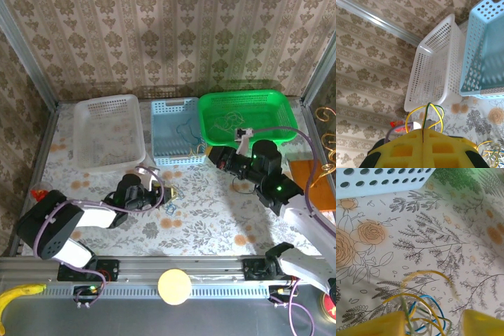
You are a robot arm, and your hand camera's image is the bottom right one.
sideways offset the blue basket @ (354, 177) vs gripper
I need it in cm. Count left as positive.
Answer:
+6.9
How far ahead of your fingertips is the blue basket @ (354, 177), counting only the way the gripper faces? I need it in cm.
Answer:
9.5
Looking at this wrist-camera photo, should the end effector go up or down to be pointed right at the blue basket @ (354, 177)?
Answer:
up
